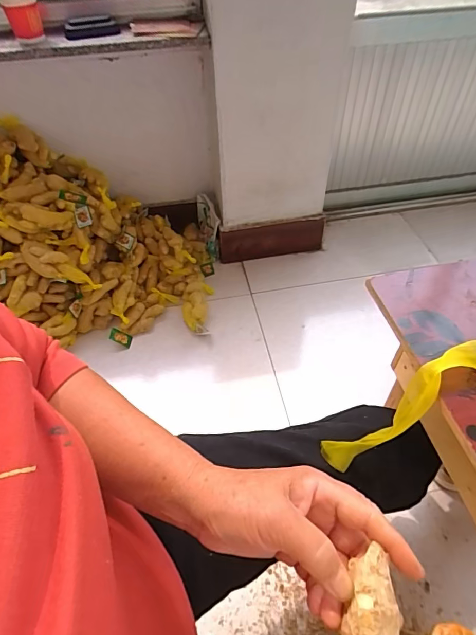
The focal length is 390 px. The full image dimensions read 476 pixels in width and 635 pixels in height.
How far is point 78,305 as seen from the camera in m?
0.997

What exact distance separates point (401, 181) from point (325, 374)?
84.3 cm

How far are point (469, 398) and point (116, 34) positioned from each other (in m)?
0.941

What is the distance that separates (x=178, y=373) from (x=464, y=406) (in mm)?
704

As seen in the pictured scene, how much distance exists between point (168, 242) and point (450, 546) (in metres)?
0.933

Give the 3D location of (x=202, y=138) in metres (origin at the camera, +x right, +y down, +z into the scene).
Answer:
(-0.101, -0.513, 1.096)

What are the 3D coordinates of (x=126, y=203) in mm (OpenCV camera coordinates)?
(-316, -321, 1087)

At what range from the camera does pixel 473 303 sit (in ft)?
1.545

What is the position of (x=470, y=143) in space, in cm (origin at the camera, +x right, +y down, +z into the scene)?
(81.8, -61.4, 135.3)

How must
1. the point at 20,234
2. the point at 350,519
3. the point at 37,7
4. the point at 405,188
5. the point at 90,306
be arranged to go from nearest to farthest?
the point at 350,519
the point at 37,7
the point at 20,234
the point at 90,306
the point at 405,188

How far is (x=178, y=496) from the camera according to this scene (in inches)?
10.69

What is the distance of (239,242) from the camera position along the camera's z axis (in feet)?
3.898

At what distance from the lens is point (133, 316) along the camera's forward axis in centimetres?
103.6

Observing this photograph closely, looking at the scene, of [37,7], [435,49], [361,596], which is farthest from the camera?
[435,49]

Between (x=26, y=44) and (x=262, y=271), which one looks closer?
(x=26, y=44)

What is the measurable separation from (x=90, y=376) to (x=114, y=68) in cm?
99.4

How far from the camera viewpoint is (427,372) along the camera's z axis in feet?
1.311

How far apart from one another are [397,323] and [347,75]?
970 mm

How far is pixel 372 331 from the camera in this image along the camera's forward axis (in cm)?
105.6

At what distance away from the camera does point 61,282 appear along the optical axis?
96.8 centimetres

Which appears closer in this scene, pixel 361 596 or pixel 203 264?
pixel 361 596

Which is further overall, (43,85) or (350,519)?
(43,85)

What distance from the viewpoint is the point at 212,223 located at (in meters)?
1.192
